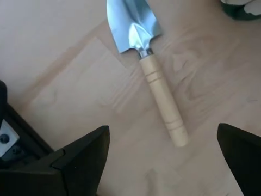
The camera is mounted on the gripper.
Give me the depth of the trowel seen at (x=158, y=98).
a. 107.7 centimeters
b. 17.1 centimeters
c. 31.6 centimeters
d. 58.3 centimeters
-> b. 17.1 centimeters
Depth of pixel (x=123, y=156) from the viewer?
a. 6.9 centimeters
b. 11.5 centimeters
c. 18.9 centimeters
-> c. 18.9 centimeters
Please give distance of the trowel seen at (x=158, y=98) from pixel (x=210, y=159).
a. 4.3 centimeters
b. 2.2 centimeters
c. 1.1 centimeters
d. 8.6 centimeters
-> d. 8.6 centimeters
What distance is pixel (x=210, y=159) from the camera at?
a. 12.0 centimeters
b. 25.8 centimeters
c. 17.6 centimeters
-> c. 17.6 centimeters
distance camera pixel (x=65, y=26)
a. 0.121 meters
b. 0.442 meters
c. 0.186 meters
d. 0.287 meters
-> c. 0.186 meters
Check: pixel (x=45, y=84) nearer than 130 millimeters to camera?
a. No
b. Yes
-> a. No
